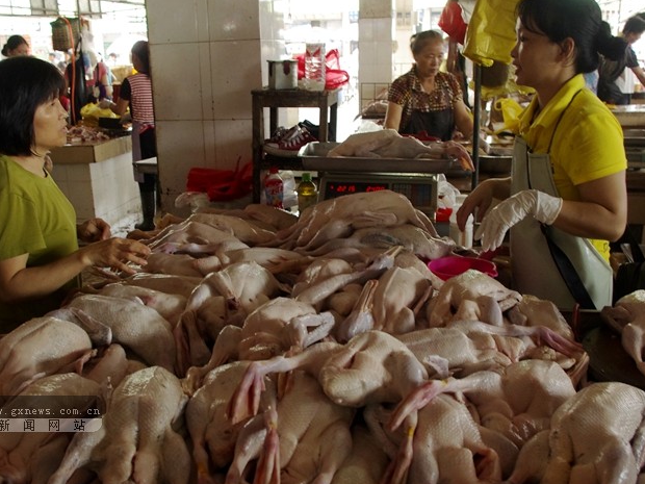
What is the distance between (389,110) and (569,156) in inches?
119

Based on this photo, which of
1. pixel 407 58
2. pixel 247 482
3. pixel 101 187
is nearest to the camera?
pixel 247 482

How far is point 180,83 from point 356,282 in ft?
9.57

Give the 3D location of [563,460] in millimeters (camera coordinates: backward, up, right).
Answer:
(-1316, -427, 470)

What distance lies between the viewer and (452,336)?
5.57 feet

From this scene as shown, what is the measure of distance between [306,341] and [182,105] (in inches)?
130

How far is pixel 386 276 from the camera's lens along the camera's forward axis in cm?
203

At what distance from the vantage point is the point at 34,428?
1456 millimetres

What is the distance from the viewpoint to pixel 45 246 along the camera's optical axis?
225 centimetres

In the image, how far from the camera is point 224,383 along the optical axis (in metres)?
1.53

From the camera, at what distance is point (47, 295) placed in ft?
7.49

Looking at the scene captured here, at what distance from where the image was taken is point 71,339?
5.69 ft

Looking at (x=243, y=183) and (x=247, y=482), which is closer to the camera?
(x=247, y=482)

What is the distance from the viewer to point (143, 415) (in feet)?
4.67

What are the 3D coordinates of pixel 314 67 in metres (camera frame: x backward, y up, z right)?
(-4.56, 1.18, -0.05)

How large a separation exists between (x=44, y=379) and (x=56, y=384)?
5 cm

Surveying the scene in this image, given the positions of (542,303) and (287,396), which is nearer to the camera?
(287,396)

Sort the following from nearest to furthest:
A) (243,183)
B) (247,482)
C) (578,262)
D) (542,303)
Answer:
(247,482)
(542,303)
(578,262)
(243,183)

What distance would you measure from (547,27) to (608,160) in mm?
526

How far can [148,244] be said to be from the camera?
2946 mm

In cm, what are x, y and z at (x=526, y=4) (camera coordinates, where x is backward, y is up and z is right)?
(-248, 86, 74)

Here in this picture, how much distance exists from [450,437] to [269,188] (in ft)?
9.46
